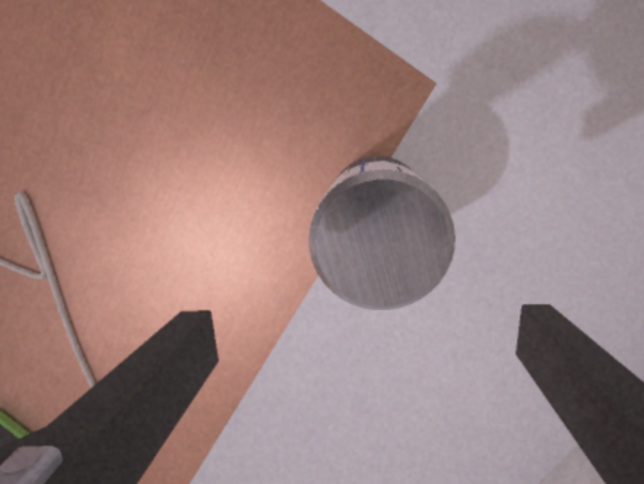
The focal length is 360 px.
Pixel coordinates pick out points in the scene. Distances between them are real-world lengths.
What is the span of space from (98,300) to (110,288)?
0.62 inches

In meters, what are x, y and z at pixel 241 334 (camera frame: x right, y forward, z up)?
(-0.066, 0.329, -0.081)

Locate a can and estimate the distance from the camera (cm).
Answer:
(381, 236), 17.4 cm

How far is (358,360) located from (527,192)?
203mm

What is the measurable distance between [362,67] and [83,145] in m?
0.210

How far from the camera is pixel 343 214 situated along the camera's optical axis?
0.174 metres

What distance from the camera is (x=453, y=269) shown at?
0.287m

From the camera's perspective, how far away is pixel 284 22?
25.4 centimetres

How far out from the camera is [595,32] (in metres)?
0.225

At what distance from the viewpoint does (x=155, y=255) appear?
317mm

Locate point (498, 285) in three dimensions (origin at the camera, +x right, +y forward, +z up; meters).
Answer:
(0.152, 0.286, -0.038)

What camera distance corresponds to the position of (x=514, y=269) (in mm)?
280

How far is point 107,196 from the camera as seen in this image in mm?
307

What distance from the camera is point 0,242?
0.329 metres
